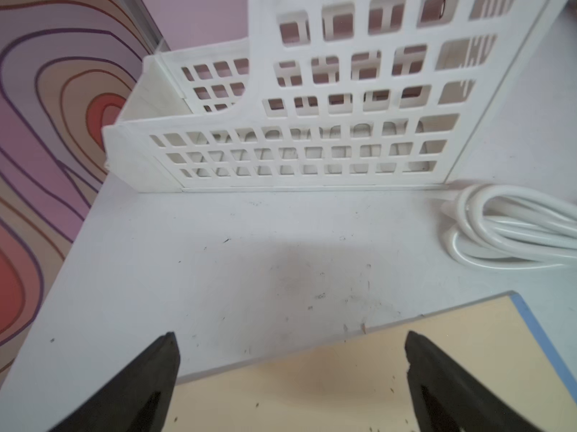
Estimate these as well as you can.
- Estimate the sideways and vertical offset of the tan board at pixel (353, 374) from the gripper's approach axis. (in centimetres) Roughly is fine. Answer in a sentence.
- To line the gripper up with the tan board at pixel (353, 374) in its own frame, it should move 4 centimetres right and 7 centimetres down.
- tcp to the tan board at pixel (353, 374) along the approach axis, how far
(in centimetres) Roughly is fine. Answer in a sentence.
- The forward offset of the tan board at pixel (353, 374) from the gripper's fingertips along the approach axis is 3 centimetres.
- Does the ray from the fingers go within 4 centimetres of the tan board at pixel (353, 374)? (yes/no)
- No.
